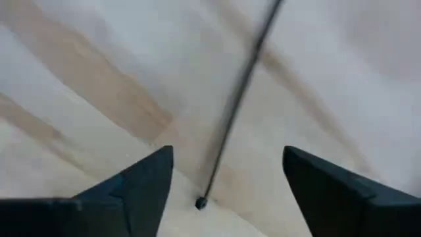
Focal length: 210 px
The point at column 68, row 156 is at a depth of 6 in.
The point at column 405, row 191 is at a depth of 7 in.
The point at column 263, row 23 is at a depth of 5 in.
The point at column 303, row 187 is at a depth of 3 in.
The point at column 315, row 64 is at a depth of 5 in.
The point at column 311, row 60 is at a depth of 5 in.
